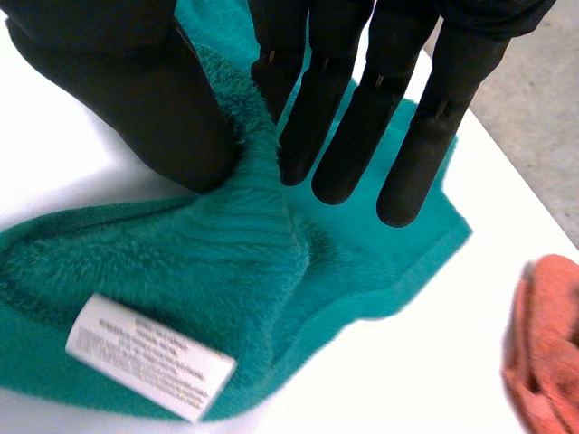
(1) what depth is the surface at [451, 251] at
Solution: The depth is 295 mm.
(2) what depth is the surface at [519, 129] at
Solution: The depth is 553 mm.
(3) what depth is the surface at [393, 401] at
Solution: The depth is 191 mm.
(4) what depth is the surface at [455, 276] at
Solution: The depth is 285 mm.
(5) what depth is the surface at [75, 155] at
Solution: The depth is 164 mm.
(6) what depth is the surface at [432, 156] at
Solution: The depth is 117 mm.
